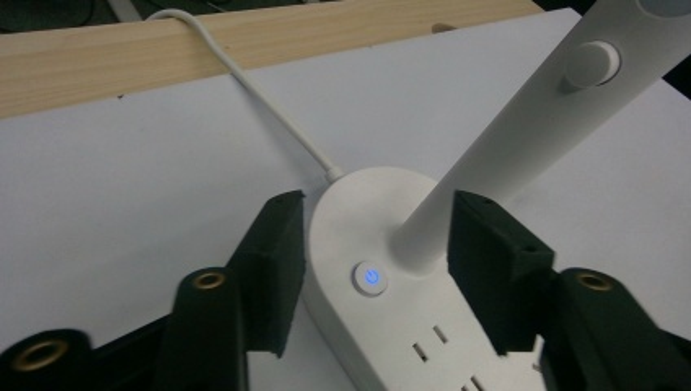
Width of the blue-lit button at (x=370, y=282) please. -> ~1.6 cm
